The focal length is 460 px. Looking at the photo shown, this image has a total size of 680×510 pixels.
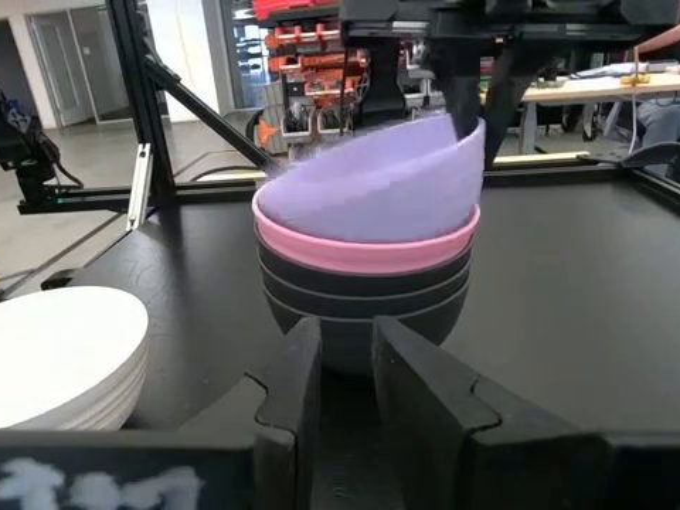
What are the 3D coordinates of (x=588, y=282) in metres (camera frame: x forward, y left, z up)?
(0.434, -0.223, -0.025)

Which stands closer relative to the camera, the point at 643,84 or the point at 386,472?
the point at 386,472

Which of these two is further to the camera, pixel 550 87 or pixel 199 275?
pixel 550 87

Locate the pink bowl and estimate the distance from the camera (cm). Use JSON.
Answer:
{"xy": [363, 255], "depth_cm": 23.9}

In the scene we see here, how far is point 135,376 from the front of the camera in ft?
0.834

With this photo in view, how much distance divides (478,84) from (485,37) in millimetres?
26

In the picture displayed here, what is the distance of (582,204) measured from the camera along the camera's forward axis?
1.985 ft

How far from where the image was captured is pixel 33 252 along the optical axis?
2.722 meters

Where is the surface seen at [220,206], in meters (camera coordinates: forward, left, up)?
(0.713, 0.191, 0.077)

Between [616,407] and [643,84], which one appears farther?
[643,84]

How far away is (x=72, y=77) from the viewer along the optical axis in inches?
176.33

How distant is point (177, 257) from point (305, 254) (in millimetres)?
358

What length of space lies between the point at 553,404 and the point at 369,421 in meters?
0.117

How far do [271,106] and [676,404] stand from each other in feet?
8.953

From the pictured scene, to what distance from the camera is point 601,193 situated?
637mm

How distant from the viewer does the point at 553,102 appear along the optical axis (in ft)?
7.540

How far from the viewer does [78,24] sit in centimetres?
431.7

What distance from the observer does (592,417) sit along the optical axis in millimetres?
291
